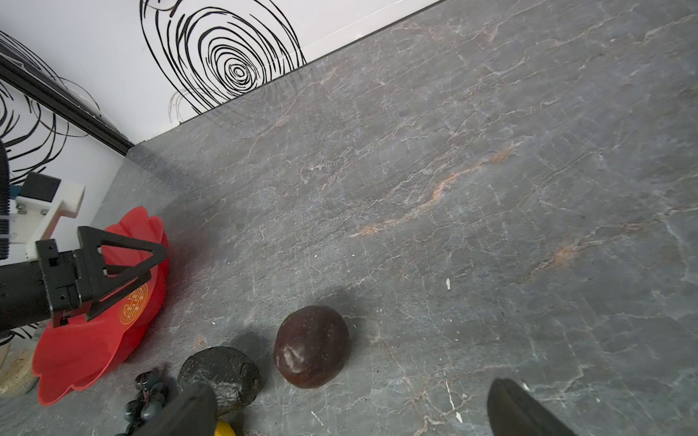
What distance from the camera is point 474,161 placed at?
283 mm

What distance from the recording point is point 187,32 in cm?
55.8

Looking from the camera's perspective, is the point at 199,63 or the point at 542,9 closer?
the point at 542,9

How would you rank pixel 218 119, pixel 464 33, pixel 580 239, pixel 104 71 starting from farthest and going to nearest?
1. pixel 104 71
2. pixel 218 119
3. pixel 464 33
4. pixel 580 239

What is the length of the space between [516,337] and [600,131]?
17.5cm

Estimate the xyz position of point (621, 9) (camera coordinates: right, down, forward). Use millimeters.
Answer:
(260, -185, 283)

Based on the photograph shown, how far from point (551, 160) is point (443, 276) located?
0.130m

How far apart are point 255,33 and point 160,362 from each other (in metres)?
0.517

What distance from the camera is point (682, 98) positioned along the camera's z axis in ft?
0.736

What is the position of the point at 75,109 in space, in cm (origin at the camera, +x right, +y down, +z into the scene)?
(-65.4, -24.2, 71.5)

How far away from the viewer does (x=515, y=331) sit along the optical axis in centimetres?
20.6

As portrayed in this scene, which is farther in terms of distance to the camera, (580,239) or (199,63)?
(199,63)

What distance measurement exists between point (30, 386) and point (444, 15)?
82.4 cm

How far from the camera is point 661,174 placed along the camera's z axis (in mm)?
208

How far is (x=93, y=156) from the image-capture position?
0.744 meters

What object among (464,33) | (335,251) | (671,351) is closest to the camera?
(671,351)

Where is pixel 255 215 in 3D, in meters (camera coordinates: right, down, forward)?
(-0.127, -0.003, 0.402)

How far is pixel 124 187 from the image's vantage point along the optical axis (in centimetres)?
66.7

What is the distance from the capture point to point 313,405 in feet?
0.820

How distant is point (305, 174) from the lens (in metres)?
0.390

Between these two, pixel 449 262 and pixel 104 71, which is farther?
pixel 104 71

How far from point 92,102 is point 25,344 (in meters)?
0.530

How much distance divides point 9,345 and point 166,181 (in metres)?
0.332
